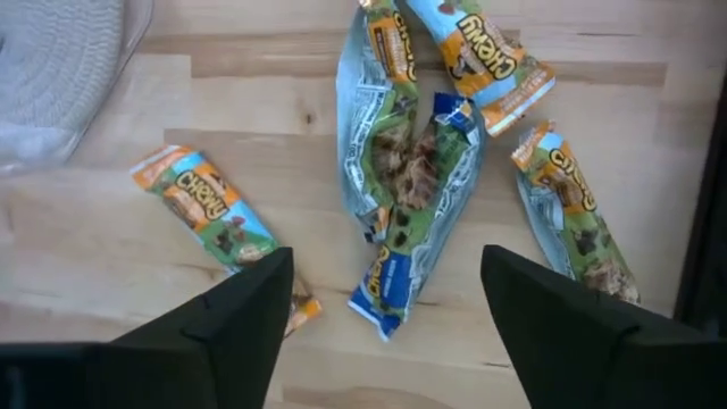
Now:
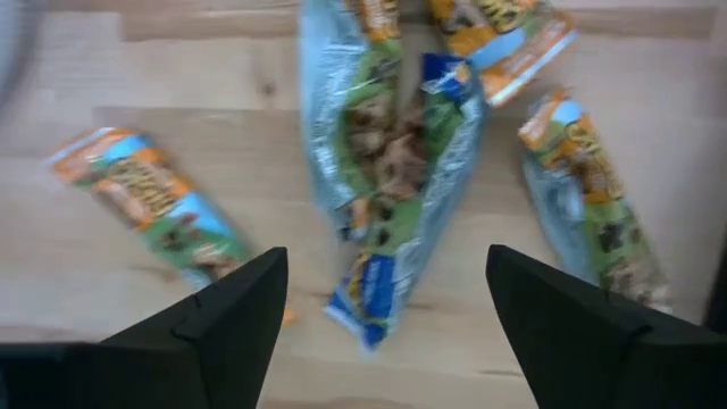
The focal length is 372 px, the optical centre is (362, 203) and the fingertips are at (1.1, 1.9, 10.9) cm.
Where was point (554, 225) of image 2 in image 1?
[542, 233]
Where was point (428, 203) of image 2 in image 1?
[439, 213]
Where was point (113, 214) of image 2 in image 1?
[178, 216]
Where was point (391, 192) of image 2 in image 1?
[408, 202]
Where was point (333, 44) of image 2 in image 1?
[364, 84]
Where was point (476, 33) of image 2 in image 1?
[478, 79]
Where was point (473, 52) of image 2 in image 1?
[475, 93]
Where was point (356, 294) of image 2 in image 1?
[375, 289]
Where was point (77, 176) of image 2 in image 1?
[152, 184]
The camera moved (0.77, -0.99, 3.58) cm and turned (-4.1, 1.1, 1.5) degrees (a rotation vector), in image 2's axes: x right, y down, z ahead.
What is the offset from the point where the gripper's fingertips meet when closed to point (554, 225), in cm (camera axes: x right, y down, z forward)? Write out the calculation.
In image 1: (542, 233)
Lens distortion: small
Without the rotation = (542, 233) rotated by (4.1, -1.1, -1.5) degrees = (533, 202)
Parallax in y = 202 - 225 = -23 px
Pixels from centre = 202 - 203 = -1 px
Depth = (focal length * move down - pixels from centre * move ahead) / parallax = (372 * (-0.99) - (-1) * 3.58) / (-23) = (-368.28 - (-3.58)) / (-23) = -364.7 / (-23) = 15.9 cm
Right of the camera ≈ 8.4 cm
Down from the camera ≈ 0.9 cm
Offset = (right, down, depth) - fingertips = (8.4, 0.9, 15.9) - (1.1, 1.9, 10.9) = (7.3, -1.0, 5.0) cm
If I closed now, would that point be between the fingertips? no
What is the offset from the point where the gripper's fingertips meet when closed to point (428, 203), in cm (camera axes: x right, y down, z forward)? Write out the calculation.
In image 1: (439, 213)
Lens distortion: small
Without the rotation = (439, 213) rotated by (4.1, -1.1, -1.5) degrees = (432, 184)
Parallax in y = 184 - 203 = -19 px
Pixels from centre = 184 - 203 = -19 px
Depth = (focal length * move down - pixels from centre * move ahead) / parallax = (372 * (-0.99) - (-19) * 3.58) / (-19) = (-368.28 - (-68.02)) / (-19) = -300.26 / (-19) = 15.8 cm
Right of the camera = (x - centre x) * depth / focal length = (428 - 362) * 15.8 / 372 = 2.8 cm
Down from the camera = (y - centre y) * depth / focal length = (203 - 203) * 15.8 / 372 = 0.0 cm
Offset = (right, down, depth) - fingertips = (2.8, 0.0, 15.8) - (1.1, 1.9, 10.9) = (1.7, -1.9, 4.9) cm
If I closed now, would that point be between the fingertips? no
